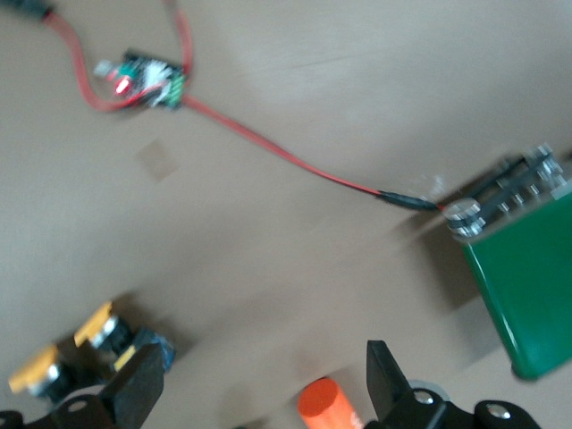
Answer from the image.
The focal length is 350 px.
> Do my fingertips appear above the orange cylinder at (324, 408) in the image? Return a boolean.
True.
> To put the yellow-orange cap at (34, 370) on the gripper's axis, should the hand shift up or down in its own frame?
It's down in the gripper's frame.
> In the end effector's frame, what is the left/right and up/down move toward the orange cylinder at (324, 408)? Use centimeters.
The gripper should go 4.3 cm to the right and 12.6 cm down.
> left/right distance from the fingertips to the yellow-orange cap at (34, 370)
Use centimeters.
That's 19.8 cm to the left.
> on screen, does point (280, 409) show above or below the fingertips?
In the camera image, point (280, 409) is below the fingertips.
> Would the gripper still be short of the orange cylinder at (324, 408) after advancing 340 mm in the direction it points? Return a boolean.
false
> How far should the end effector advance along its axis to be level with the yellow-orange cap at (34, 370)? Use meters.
Roughly 0.111 m.
